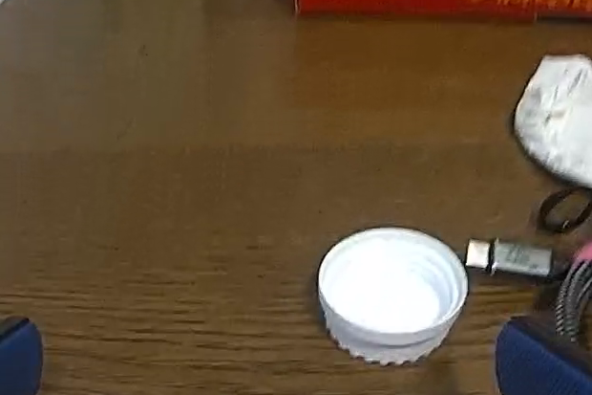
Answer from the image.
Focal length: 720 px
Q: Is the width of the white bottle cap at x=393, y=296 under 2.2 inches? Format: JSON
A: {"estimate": true}
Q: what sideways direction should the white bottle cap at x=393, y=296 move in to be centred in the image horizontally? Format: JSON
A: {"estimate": "left"}
